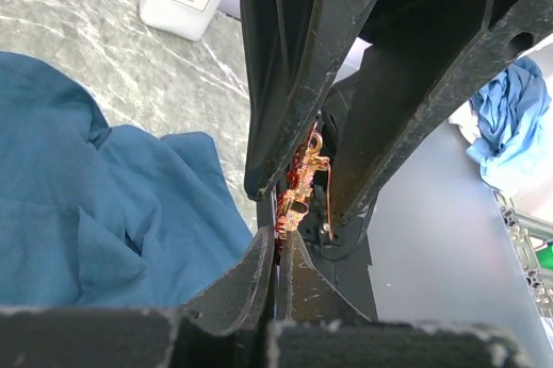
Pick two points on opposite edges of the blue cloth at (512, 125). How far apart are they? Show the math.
Real size: about 11.2 cm
Opposite edges: (478, 122), (541, 129)
Apparent size = sqrt((541 - 478)^2 + (129 - 122)^2) = 63 px
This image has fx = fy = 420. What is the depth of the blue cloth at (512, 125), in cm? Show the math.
Distance = focal length * real size / apparent size = 420 * 11.2 / 63 = 74.7 cm
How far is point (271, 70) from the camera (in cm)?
14.2
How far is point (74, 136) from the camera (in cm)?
33.8
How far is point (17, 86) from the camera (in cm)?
34.8
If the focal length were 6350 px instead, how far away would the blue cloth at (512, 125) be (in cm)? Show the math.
Distance = focal length * real size / apparent size = 6350 * 11.2 / 63 = 1128.9 cm
